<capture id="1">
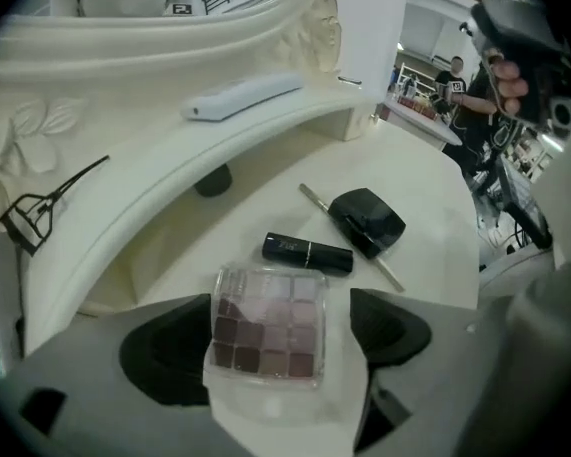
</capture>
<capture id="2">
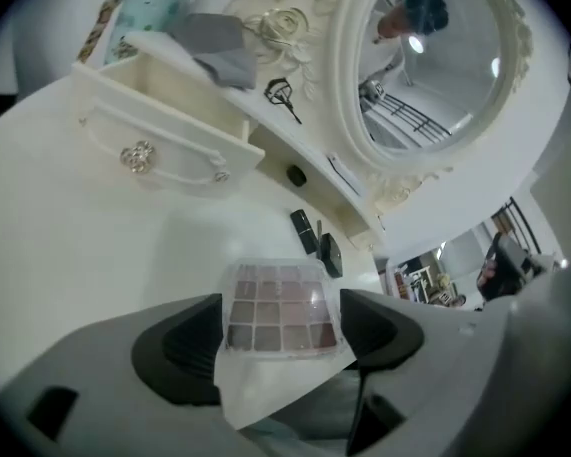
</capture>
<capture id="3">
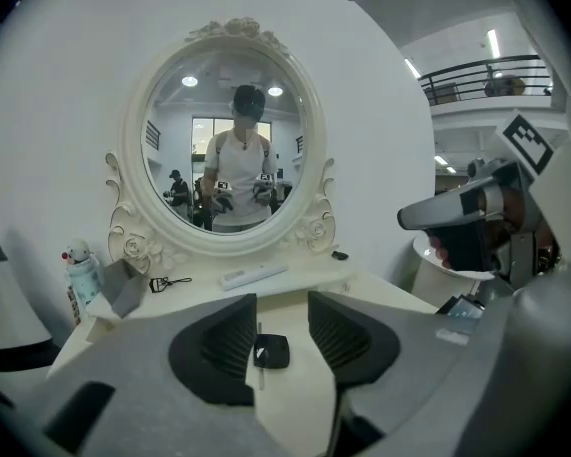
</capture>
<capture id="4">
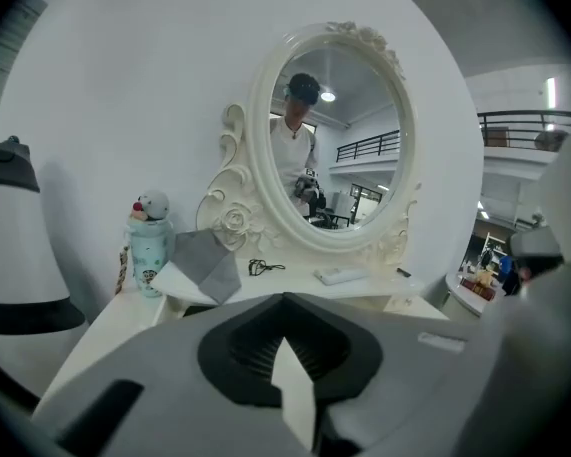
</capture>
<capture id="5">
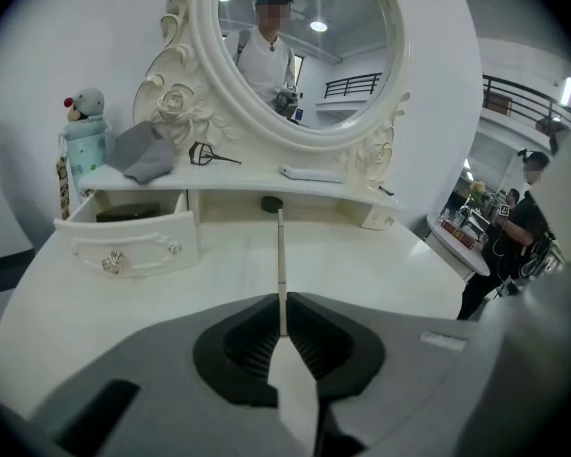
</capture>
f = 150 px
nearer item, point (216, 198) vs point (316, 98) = point (216, 198)
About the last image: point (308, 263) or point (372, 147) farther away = point (372, 147)
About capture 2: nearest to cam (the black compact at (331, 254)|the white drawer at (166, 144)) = white drawer
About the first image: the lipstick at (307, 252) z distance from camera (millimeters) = 119
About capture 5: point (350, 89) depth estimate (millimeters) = 3564
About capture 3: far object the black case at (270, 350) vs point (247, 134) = point (247, 134)
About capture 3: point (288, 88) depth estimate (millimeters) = 369
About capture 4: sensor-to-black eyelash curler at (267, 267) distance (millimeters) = 318
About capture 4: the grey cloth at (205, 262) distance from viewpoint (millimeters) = 249
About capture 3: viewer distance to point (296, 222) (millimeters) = 440
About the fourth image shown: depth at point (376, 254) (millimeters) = 456
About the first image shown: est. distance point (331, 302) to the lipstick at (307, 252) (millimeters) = 47
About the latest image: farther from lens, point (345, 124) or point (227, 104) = point (345, 124)
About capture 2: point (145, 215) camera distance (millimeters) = 96
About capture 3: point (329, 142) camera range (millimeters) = 428
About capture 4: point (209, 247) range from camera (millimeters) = 269
